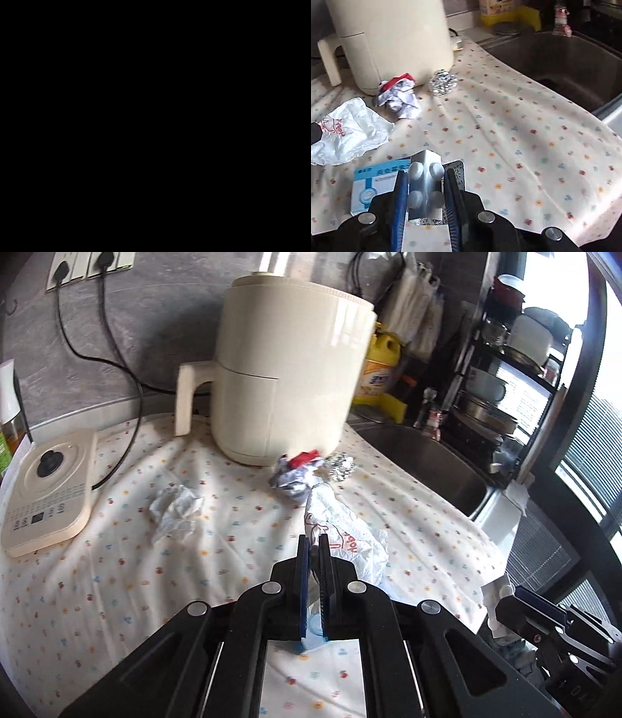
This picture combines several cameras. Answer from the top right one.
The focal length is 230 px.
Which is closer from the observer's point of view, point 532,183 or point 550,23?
point 532,183

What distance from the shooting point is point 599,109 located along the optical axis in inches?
12.64

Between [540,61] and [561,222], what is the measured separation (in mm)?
521

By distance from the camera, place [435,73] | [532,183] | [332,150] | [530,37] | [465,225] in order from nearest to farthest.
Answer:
1. [465,225]
2. [332,150]
3. [532,183]
4. [435,73]
5. [530,37]

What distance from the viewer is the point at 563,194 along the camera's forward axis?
22.6cm

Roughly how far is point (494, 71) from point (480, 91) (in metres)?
0.076

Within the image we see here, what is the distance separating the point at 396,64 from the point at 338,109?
181 mm

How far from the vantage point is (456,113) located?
0.346 meters

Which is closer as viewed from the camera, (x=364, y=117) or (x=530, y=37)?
(x=364, y=117)

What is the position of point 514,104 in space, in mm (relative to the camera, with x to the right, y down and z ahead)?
(73, -32, 336)

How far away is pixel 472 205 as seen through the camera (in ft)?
0.287

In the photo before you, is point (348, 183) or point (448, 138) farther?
point (448, 138)

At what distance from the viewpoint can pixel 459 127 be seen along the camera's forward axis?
0.324m

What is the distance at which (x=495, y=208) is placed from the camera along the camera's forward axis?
22.6 cm

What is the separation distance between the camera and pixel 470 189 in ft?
0.812

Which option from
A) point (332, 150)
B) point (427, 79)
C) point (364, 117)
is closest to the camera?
point (332, 150)

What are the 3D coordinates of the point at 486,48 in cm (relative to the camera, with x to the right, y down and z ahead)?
(5.4, -19.0, 52.9)

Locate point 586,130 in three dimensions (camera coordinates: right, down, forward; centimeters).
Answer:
(16.8, 0.8, 28.1)

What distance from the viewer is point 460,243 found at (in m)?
0.069

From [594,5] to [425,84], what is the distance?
1.680 ft

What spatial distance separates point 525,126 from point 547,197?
4.23 inches

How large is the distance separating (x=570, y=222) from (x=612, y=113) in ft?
0.667

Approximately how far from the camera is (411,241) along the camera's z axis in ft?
0.670
